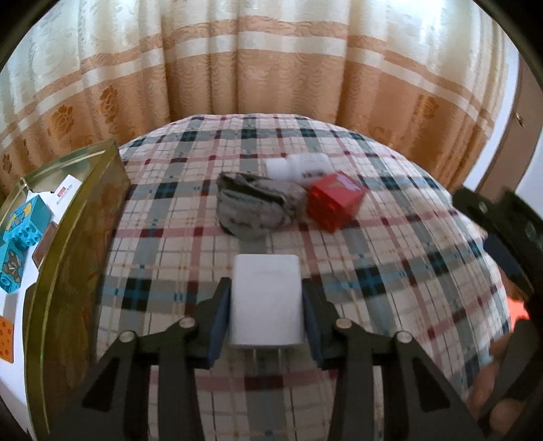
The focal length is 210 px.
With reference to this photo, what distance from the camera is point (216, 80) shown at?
287 millimetres

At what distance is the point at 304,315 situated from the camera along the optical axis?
0.10m

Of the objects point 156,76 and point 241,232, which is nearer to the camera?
point 241,232

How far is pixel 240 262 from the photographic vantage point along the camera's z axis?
11.3 cm

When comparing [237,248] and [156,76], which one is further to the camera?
[156,76]

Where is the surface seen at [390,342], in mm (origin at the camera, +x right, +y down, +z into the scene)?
(51, 45, 65)

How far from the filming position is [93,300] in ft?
0.33

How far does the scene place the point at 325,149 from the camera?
239 mm

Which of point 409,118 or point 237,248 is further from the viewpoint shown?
point 409,118

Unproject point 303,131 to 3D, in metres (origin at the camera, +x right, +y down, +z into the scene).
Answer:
(0.054, -0.141, 0.263)

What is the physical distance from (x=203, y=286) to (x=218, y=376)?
0.06 m

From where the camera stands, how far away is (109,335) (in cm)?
9.5

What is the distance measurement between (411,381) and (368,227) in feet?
0.46

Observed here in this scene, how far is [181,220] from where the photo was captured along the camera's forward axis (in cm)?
16.1

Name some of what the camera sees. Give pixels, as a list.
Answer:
- gold tin (78, 258)

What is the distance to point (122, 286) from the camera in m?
0.12

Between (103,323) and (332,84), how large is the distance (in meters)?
0.42

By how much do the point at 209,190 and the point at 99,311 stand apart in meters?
0.14
